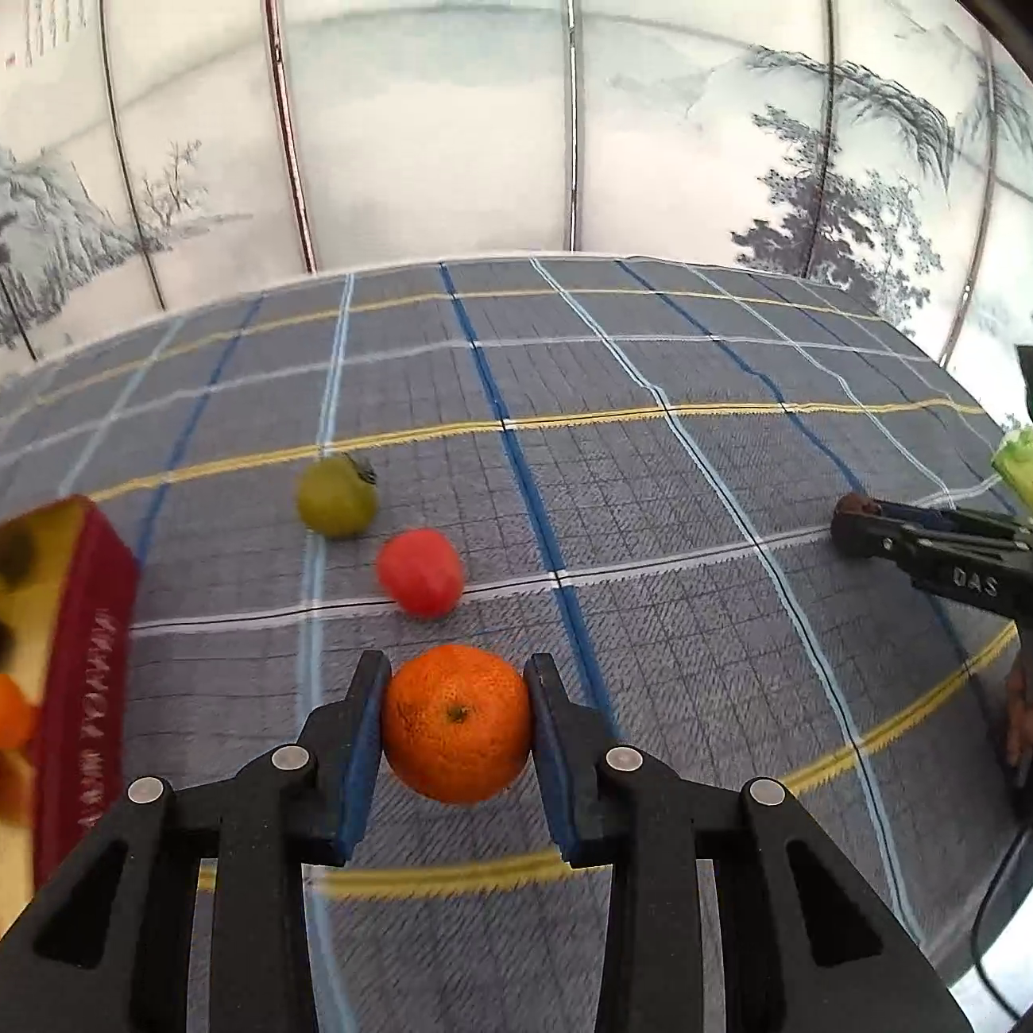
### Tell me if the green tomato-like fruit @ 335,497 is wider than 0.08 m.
no

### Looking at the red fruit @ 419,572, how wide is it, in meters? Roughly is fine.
0.03 m

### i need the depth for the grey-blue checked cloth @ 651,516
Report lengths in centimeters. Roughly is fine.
22 cm

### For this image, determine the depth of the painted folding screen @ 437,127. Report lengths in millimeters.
614 mm

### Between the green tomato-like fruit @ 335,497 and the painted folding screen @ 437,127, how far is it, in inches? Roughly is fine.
31 in

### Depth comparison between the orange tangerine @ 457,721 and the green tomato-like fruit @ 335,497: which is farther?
the green tomato-like fruit

